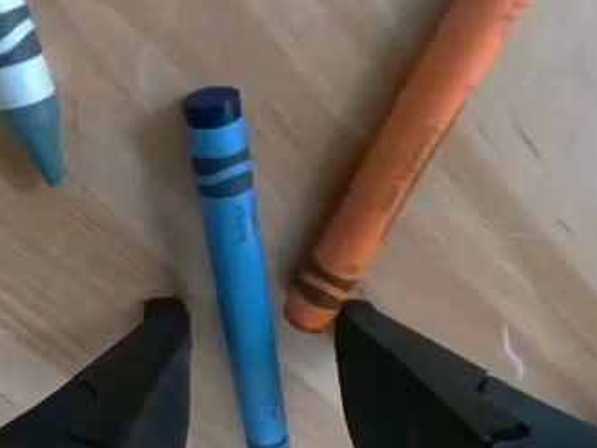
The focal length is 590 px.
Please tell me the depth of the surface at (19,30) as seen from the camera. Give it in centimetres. roughly 7 cm
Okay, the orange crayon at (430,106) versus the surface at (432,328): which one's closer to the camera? the orange crayon at (430,106)
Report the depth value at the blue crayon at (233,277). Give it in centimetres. roughly 9 cm
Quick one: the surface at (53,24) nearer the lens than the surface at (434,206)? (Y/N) Y
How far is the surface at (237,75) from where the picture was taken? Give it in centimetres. roughly 8 cm
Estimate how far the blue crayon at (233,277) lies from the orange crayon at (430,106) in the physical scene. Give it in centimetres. roughly 4 cm
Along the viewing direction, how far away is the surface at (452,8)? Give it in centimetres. roughly 8 cm
